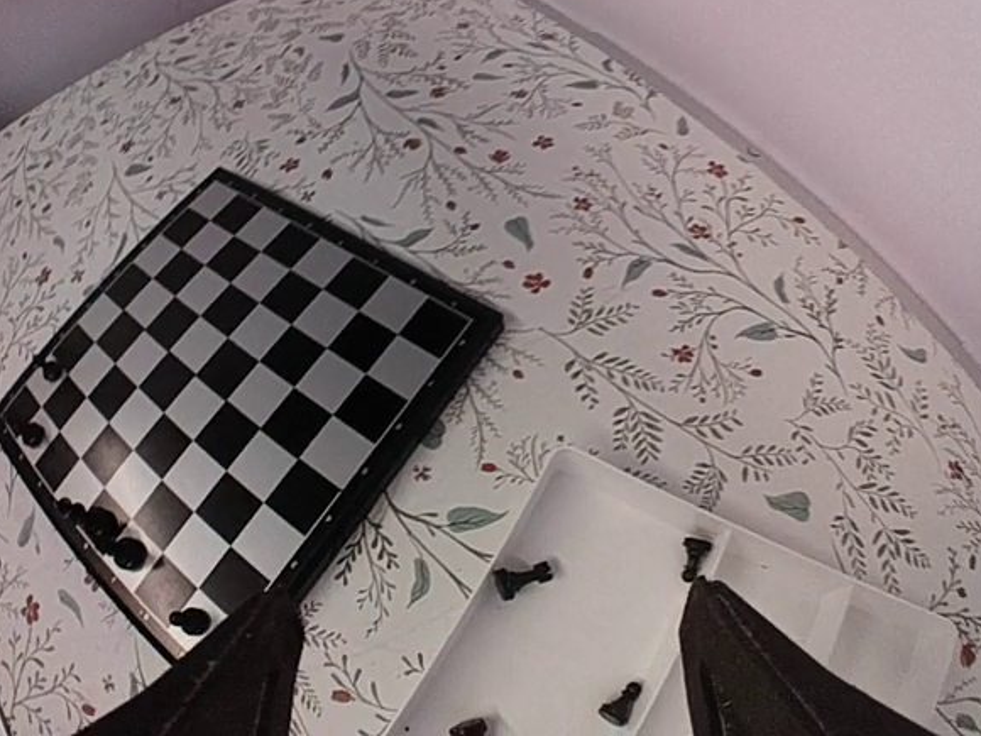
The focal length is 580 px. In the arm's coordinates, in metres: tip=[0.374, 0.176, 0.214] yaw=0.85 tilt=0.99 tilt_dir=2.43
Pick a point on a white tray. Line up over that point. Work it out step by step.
White tray: pixel (531, 664)
Going straight down, the gripper lands at: (494, 637)
Error right in the image ≈ 0.019 m
Error up in the image ≈ -0.015 m
Image right, in the arm's axes = (cos(yaw), sin(yaw)) = (cos(0.85), sin(0.85)) = (0.660, 0.751)
Image up, in the arm's axes = (-sin(yaw), cos(yaw)) = (-0.751, 0.660)
Move = error right × image right + error up × image up = 0.019 × (0.660, 0.751) + (-0.015) × (-0.751, 0.660) = (0.024, 0.004) m
Target = tip + move = (0.374, 0.176) + (0.024, 0.004) = (0.398, 0.180) m
Distance to move = √(0.024² + 0.004²) = 0.024 m
Lined up to begin with (within 0.02 m)? 0.024 ≥ 0.02, so no
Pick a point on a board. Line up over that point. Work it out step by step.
Board: pixel (252, 373)
Going straight down, the gripper lands at: (494, 637)
Error right in the image ≈ -0.143 m
Error up in the image ≈ 0.150 m
Image right, in the arm's axes = (cos(yaw), sin(yaw)) = (cos(0.85), sin(0.85)) = (0.660, 0.751)
Image up, in the arm's axes = (-sin(yaw), cos(yaw)) = (-0.751, 0.660)
Move = error right × image right + error up × image up = -0.143 × (0.660, 0.751) + 0.150 × (-0.751, 0.660) = (-0.207, -0.008) m
Target = tip + move = (0.374, 0.176) + (-0.207, -0.008) = (0.167, 0.168) m
Distance to move = √((-0.207)² + (-0.008)²) = 0.207 m
Lined up to begin with (within 0.02 m)? 0.207 ≥ 0.02, so no
